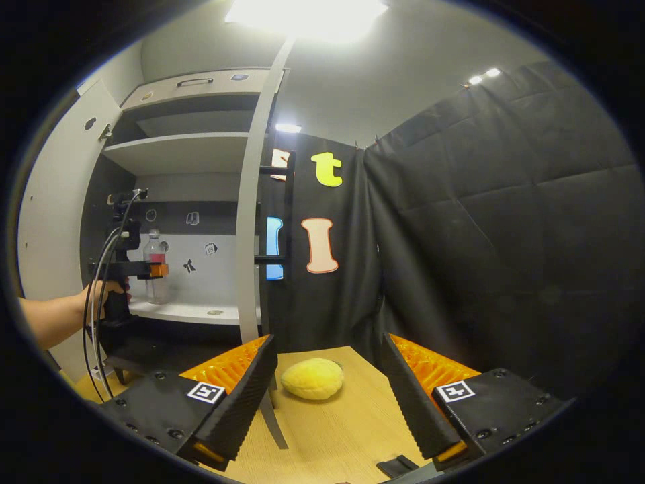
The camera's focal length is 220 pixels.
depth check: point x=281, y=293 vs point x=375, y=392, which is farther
Point x=281, y=293.
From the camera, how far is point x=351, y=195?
1210 millimeters.
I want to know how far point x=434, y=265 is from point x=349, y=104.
2067 millimeters.
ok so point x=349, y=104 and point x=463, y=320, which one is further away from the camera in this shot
Point x=349, y=104.
